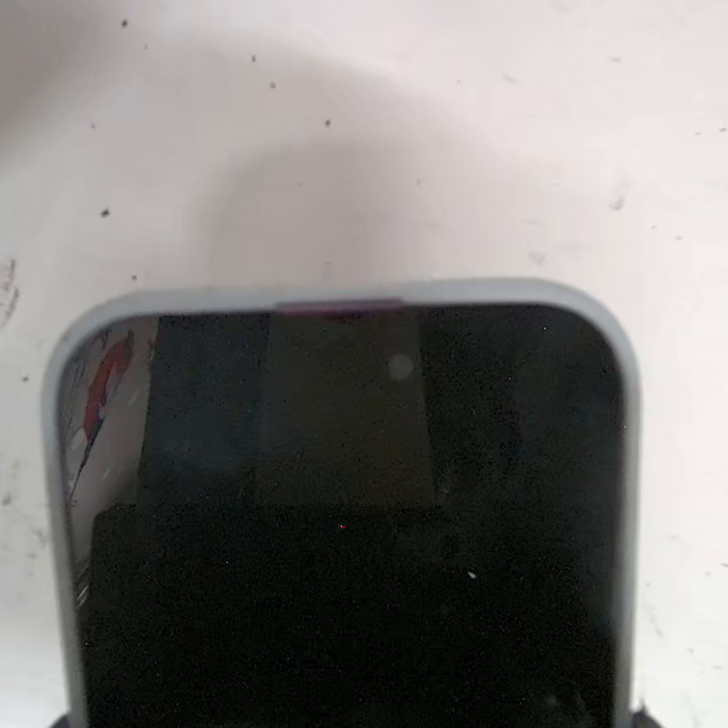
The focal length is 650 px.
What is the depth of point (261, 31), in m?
0.132
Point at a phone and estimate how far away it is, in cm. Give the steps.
Position in the image: (343, 718)
Edges: (63, 624), (629, 624)
Size in pixels = 629 - 63 = 566 px
Actual size ≈ 7.1 cm
Distance = focal length · actual size / size in pixels = 650 · 7.1 / 566 = 8.2 cm
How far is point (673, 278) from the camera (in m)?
0.143
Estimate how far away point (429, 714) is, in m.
0.082
